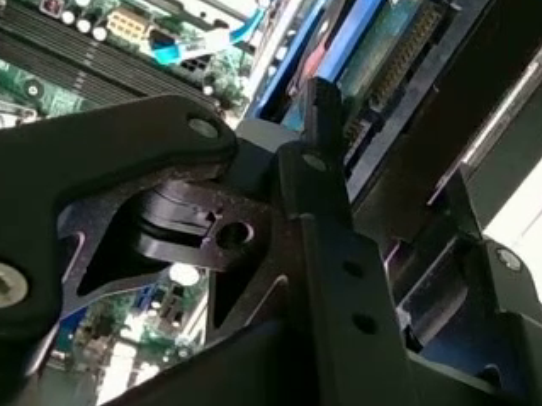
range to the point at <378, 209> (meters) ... 0.14
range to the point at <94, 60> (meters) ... 0.39
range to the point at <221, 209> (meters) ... 0.11
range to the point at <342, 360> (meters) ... 0.07
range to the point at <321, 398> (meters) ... 0.07
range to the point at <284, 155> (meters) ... 0.12
